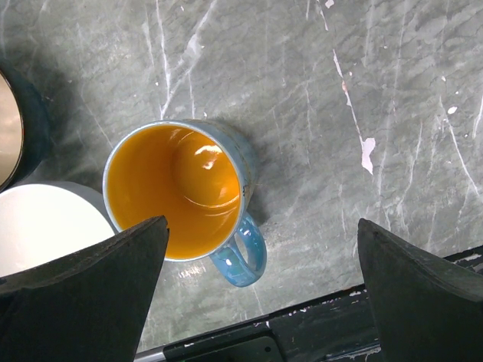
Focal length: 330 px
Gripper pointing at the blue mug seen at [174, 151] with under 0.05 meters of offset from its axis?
no
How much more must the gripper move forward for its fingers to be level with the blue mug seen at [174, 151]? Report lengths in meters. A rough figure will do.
0.13
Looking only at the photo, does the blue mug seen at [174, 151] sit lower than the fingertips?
no
